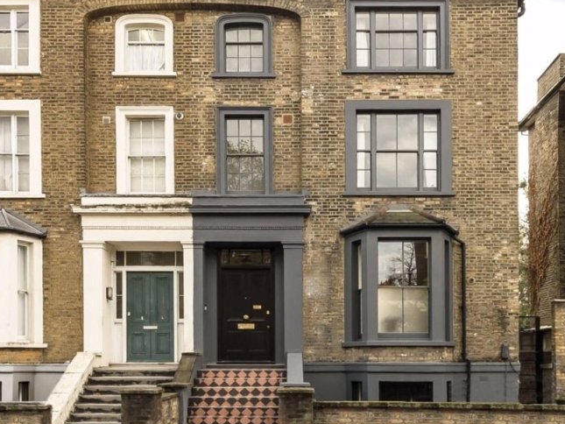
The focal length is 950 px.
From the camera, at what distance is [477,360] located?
19899 mm

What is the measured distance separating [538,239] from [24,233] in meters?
17.2

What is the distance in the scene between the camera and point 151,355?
21.1 meters

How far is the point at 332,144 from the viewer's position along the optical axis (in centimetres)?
2047

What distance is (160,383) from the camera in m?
19.2

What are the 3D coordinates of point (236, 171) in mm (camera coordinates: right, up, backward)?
(-1000, 897, -20831)

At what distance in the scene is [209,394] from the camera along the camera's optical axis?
19071 mm

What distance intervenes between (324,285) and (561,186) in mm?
10332

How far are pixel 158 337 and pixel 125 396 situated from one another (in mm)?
5145

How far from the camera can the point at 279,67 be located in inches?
822

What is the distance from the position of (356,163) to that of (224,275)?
3.84 metres

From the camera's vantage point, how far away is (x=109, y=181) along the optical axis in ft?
68.2

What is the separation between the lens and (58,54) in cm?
2059

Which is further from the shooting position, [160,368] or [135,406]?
[160,368]

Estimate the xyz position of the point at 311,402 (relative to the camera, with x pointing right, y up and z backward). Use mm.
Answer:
(482, -3166, -15773)

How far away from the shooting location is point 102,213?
2023 cm

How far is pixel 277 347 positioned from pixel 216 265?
2.22 meters

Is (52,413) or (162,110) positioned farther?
(162,110)

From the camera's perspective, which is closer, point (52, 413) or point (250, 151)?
point (52, 413)

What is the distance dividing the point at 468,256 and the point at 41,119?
9.65 metres

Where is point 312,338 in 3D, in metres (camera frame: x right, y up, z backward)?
(0.64, -2.70, -20.23)
